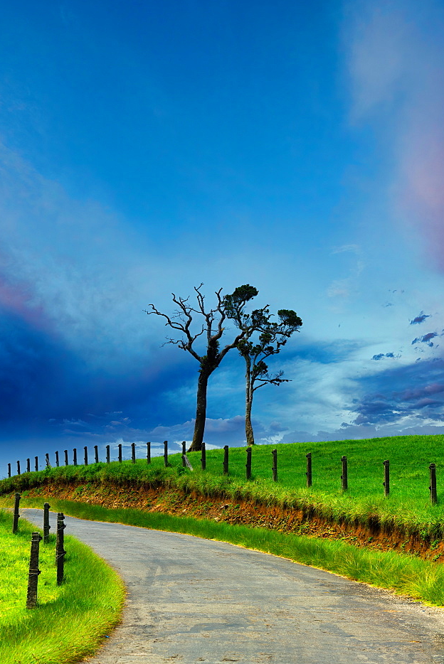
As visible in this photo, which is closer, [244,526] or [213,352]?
[244,526]

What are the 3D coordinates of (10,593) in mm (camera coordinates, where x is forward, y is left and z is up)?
(16385, 5746, -7113)

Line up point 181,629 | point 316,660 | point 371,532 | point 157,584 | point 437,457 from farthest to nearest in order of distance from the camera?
1. point 437,457
2. point 371,532
3. point 157,584
4. point 181,629
5. point 316,660

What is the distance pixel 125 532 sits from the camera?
28.2m

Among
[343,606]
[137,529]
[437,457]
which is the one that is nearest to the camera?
[343,606]

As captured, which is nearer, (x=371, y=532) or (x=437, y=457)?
(x=371, y=532)

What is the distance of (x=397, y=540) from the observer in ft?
65.0

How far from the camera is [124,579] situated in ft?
51.8

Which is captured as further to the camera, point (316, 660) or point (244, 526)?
point (244, 526)

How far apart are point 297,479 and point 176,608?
1941cm

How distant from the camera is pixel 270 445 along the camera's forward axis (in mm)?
52269

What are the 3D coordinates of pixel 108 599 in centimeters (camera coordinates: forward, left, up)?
(1267, 238, -563)

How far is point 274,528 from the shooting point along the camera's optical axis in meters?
25.3

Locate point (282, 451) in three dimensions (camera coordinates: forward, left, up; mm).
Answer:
(45501, -4559, -8975)

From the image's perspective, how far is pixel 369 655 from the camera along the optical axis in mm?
8823

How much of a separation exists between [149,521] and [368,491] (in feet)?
41.5

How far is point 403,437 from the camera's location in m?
46.9

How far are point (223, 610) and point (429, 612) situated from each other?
4210 millimetres

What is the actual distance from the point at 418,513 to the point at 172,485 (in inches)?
735

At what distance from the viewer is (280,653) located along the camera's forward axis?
28.8ft

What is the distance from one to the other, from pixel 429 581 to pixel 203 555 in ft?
28.0

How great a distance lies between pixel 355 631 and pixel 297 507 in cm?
1489

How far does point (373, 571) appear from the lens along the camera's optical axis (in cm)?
1587
